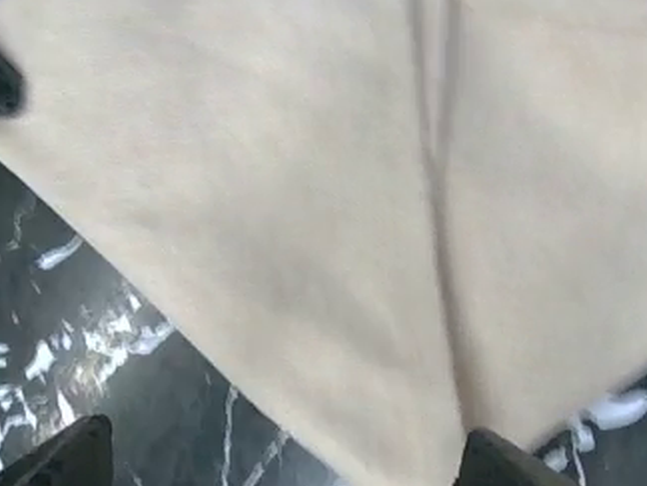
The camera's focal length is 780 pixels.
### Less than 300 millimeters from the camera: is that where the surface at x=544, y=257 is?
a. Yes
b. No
a

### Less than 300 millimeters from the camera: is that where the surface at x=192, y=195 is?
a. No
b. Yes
b

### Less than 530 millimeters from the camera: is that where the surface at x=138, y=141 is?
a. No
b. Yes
b

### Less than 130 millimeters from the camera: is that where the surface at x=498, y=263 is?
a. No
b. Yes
a

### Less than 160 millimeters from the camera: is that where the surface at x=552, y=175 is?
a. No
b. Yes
a

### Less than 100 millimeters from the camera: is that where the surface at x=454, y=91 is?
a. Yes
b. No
b

